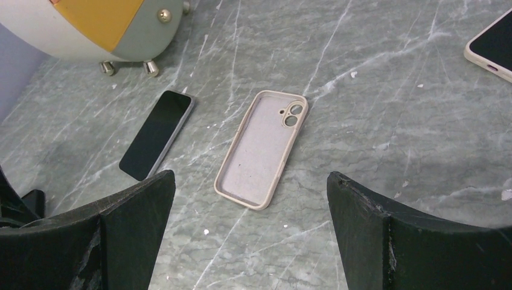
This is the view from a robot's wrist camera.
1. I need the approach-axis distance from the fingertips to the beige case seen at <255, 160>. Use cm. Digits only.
11.3
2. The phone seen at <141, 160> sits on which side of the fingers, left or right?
left
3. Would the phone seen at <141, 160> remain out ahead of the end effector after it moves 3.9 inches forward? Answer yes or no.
yes
